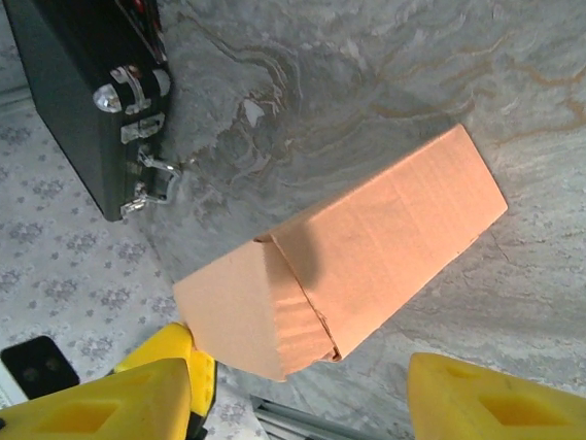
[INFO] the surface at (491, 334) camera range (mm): 204
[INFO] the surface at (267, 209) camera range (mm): 327
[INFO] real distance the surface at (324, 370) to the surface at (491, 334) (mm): 220
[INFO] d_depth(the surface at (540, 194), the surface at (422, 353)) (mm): 63
